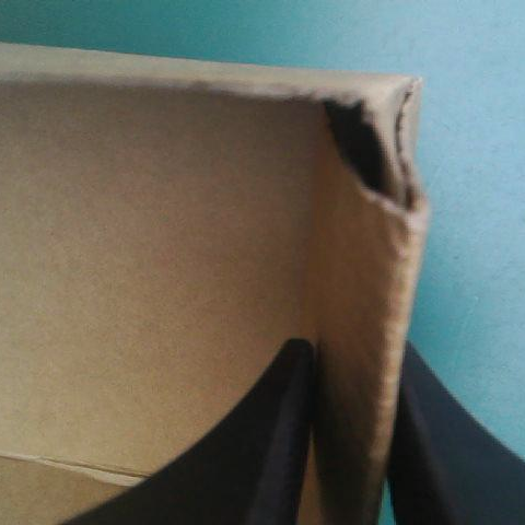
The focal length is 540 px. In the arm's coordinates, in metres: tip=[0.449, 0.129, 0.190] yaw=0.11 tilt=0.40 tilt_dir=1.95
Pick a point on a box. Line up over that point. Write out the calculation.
Box: at (198, 213)
Spot straight below the gripper: (371, 319)
Offset right in the image ≈ -0.056 m
Offset up in the image ≈ 0.040 m
Image right, in the arm's axes = (cos(yaw), sin(yaw)) = (cos(0.11), sin(0.11)) = (0.994, 0.110)
Image up, in the arm's axes = (-sin(yaw), cos(yaw)) = (-0.110, 0.994)
Move = offset right · image right + offset up · image up = -0.056 · (0.994, 0.110) + 0.040 · (-0.110, 0.994) = (-0.060, 0.034) m
Target = tip + move = (0.449, 0.129) + (-0.060, 0.034) = (0.389, 0.163) m
Distance to move = √((-0.060)² + 0.034²) = 0.069 m
Lined up before moving (within 0.02 m)? 0.069 ≥ 0.02, so no
